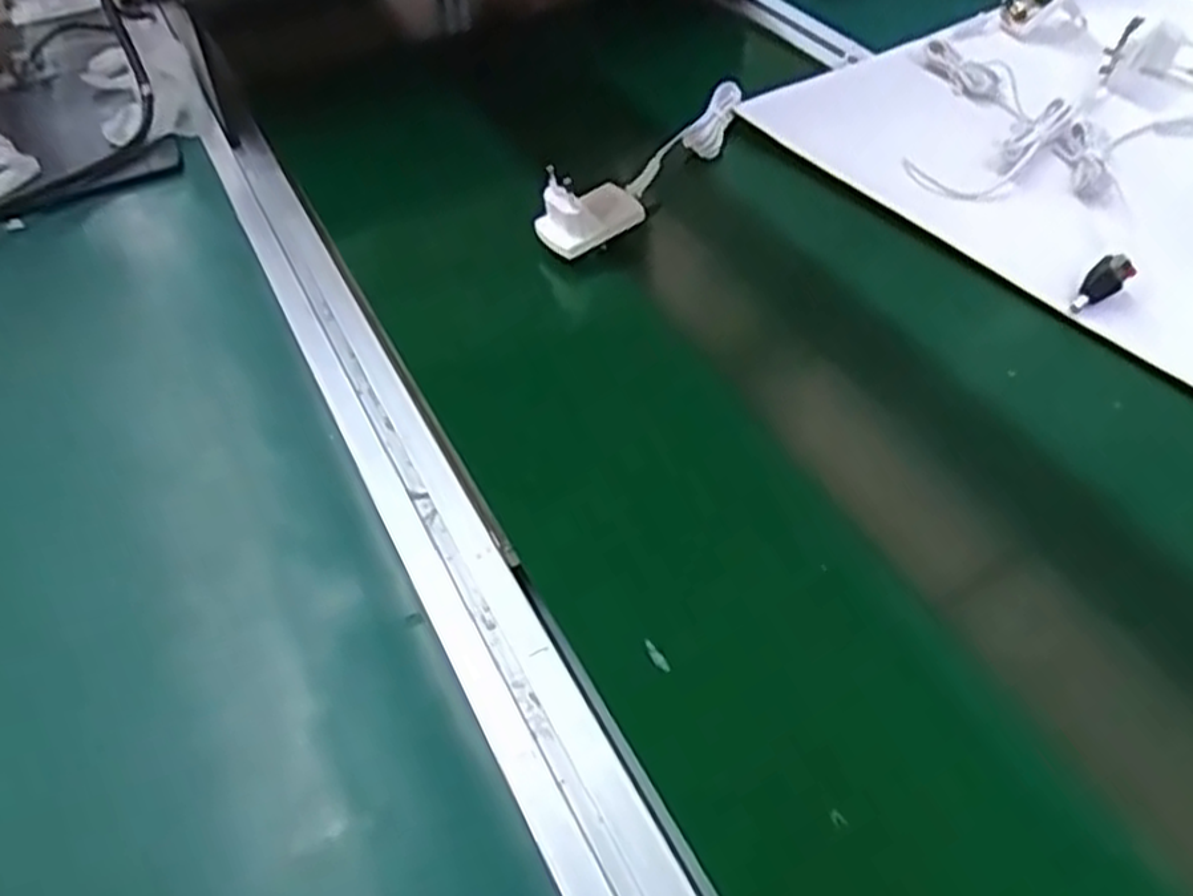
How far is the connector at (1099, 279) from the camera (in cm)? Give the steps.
Endpoints: (1128, 257), (1072, 312)
Physical size ≈ 4.2 cm
Apparent size = √((1128 - 1072)² + (312 - 257)²) = 78 px
Focal length ≈ 990 px
Distance from the camera = focal length · physical size / apparent size = 990 · 4.2 / 78 = 53.3 cm
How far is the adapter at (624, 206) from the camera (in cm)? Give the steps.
Endpoints: (533, 224), (726, 130)
Physical size ≈ 13.9 cm
Apparent size = √((726 - 533)² + (224 - 130)²) = 215 px
Distance from the camera = focal length · physical size / apparent size = 990 · 13.9 / 215 = 64.0 cm
